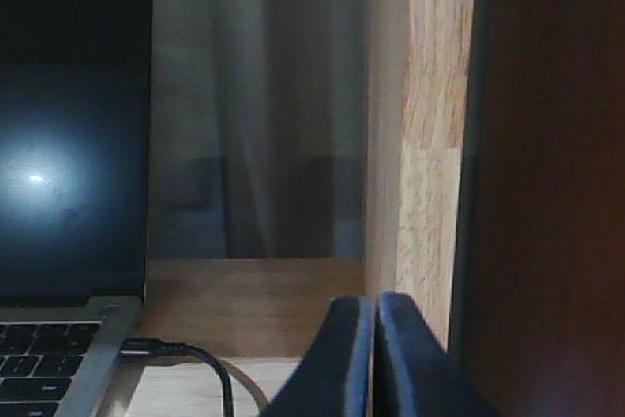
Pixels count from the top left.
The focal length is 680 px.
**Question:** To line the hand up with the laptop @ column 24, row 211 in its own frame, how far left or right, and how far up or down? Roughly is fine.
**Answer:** 9 in left / 5 in down

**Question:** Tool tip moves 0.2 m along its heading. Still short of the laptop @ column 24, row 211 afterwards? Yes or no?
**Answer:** Yes

